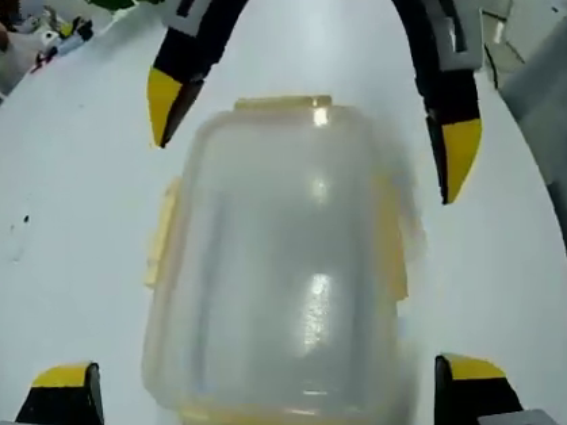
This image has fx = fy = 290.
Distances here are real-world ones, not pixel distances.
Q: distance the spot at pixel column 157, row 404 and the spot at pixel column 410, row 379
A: 174 mm
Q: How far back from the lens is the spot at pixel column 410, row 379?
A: 150 mm
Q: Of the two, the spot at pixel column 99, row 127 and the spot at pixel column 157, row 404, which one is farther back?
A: the spot at pixel column 99, row 127
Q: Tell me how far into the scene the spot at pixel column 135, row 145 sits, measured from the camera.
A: 280 mm
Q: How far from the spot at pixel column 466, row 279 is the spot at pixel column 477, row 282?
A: 10 mm
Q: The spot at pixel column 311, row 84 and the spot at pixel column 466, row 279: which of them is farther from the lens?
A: the spot at pixel column 311, row 84
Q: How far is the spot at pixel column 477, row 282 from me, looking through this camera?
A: 174 mm
